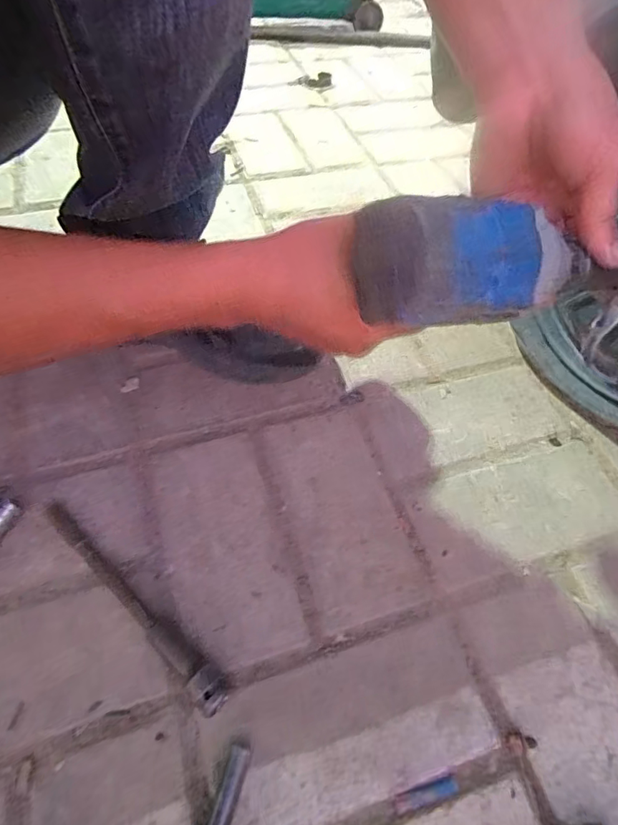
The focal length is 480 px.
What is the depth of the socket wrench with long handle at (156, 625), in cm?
34.7
